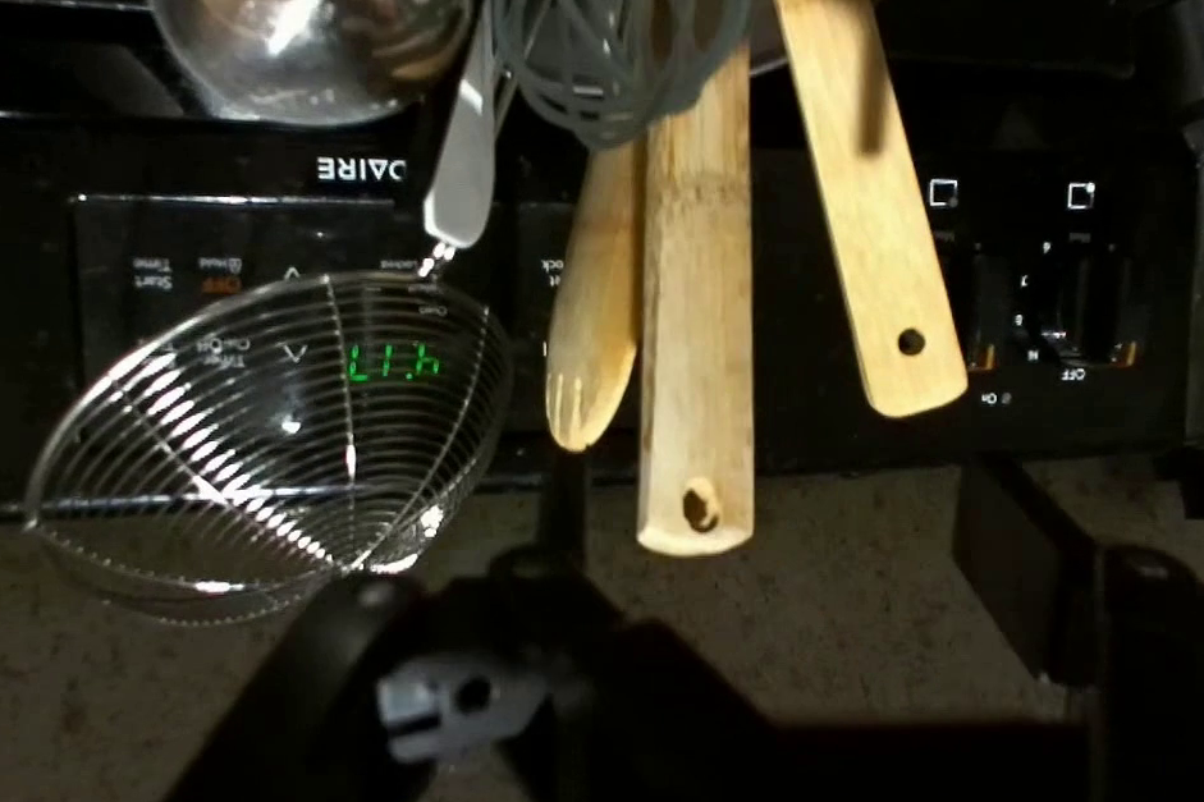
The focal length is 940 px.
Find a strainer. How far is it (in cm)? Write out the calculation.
Position in the image: (265, 458)
Opposite edges: (27, 527), (511, 369)
Size in pixels = √((511 − 27)² + (527 − 369)²) = 509 px
Physical size ≈ 18.1 cm
Distance = focal length × physical size / size in pixels = 940 × 18.1 / 509 = 33.4 cm
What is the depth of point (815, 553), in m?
0.521
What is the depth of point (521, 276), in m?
0.371
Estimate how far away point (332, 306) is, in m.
0.352
